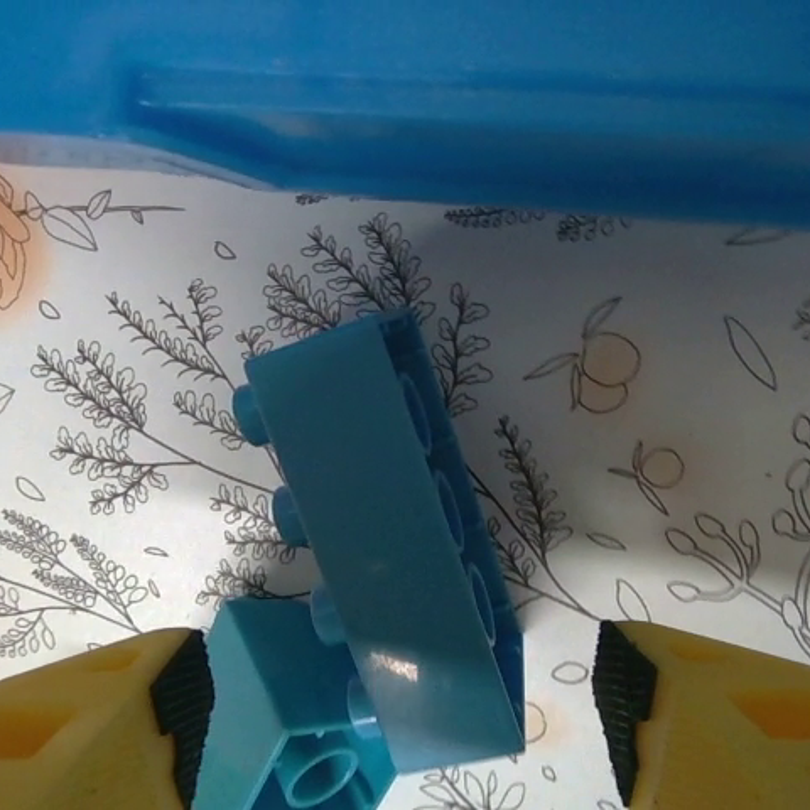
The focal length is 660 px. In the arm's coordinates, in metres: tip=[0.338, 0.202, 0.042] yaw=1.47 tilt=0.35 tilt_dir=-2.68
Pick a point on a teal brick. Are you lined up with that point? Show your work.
Teal brick: at (265, 692)
Spot straight below the gripper: (403, 655)
Error right in the picture ~ -0.022 m
Error up in the picture ~ -0.009 m
Picture right, in the arm's axes = (cos(yaw), sin(yaw)) = (cos(1.47), sin(1.47)) = (0.101, 0.995)
Picture up, in the arm's axes = (-sin(yaw), cos(yaw)) = (-0.995, 0.101)
Move = error right * picture right + error up * picture up = -0.022 * (0.101, 0.995) + (-0.009) * (-0.995, 0.101) = (0.007, -0.023) m
Goal = tip + move = (0.338, 0.202) + (0.007, -0.023) = (0.345, 0.179) m
Length of the move = sqrt(0.007**2 + (-0.023)**2) = 0.024 m
Lined up (within 0.02 m)? 0.024 >= 0.02, so no
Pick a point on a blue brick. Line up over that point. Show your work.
Blue brick: at (390, 507)
Spot straight below the gripper: (403, 655)
Error right in the picture ~ -0.001 m
Error up in the picture ~ 0.023 m
Picture right, in the arm's axes = (cos(yaw), sin(yaw)) = (cos(1.47), sin(1.47)) = (0.101, 0.995)
Picture up, in the arm's axes = (-sin(yaw), cos(yaw)) = (-0.995, 0.101)
Move = error right * picture right + error up * picture up = -0.001 * (0.101, 0.995) + 0.023 * (-0.995, 0.101) = (-0.023, 0.001) m
Goal = tip + move = (0.338, 0.202) + (-0.023, 0.001) = (0.315, 0.203) m
Length of the move = sqrt((-0.023)**2 + 0.001**2) = 0.023 m
Lined up before moving (within 0.02 m)? 0.023 >= 0.02, so no
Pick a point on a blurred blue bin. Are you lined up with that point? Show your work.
Blurred blue bin: at (527, 102)
Spot straight below the gripper: (403, 655)
Error right in the picture ~ 0.016 m
Error up in the picture ~ 0.065 m
Picture right, in the arm's axes = (cos(yaw), sin(yaw)) = (cos(1.47), sin(1.47)) = (0.101, 0.995)
Picture up, in the arm's axes = (-sin(yaw), cos(yaw)) = (-0.995, 0.101)
Move = error right * picture right + error up * picture up = 0.016 * (0.101, 0.995) + 0.065 * (-0.995, 0.101) = (-0.063, 0.022) m
Goal = tip + move = (0.338, 0.202) + (-0.063, 0.022) = (0.275, 0.224) m
Length of the move = sqrt((-0.063)**2 + 0.022**2) = 0.067 m
Lined up (within 0.02 m)? 0.067 >= 0.02, so no
